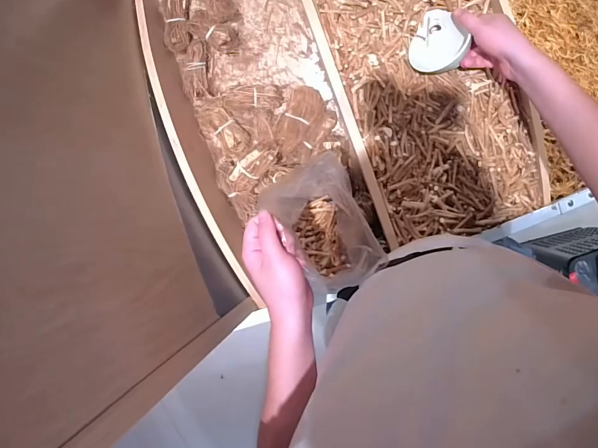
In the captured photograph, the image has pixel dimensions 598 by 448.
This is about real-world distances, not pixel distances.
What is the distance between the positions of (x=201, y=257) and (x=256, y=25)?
39.7cm

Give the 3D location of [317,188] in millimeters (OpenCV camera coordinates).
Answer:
(31, -60, 655)

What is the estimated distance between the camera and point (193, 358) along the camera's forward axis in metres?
0.441

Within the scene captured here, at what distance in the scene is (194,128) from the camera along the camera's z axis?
645 millimetres

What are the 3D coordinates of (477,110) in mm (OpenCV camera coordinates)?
(278, -182, 545)

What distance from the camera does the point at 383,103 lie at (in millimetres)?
551

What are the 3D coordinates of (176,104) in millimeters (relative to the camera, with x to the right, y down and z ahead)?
(-209, -188, 589)

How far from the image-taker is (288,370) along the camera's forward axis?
440mm

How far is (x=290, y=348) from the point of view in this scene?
17.26 inches

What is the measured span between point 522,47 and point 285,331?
0.445m

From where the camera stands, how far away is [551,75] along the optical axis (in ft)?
1.138

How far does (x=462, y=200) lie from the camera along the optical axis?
0.598 metres

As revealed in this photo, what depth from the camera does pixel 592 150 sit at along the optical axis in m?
0.310

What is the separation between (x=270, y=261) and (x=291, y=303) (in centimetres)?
5.3

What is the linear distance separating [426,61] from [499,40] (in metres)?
0.132

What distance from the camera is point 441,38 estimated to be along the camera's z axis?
0.506 m
